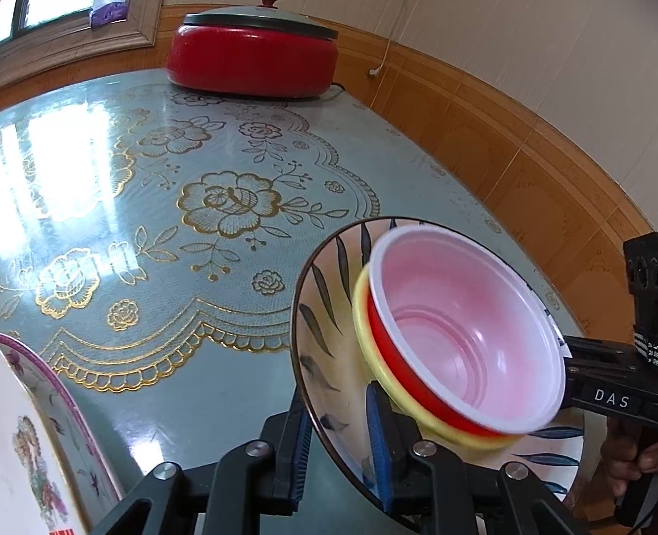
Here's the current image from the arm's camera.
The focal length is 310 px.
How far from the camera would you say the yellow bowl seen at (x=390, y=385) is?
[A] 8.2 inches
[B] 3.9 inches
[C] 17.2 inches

B

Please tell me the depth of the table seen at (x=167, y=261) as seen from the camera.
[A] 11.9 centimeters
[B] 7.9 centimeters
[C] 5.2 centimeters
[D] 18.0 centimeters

D

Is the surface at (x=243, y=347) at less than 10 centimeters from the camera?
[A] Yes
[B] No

B

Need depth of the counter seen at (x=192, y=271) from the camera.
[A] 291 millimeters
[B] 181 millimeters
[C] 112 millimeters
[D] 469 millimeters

B

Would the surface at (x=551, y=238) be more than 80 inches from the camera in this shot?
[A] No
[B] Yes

A

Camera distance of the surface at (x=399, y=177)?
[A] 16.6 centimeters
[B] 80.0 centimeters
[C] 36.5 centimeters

C

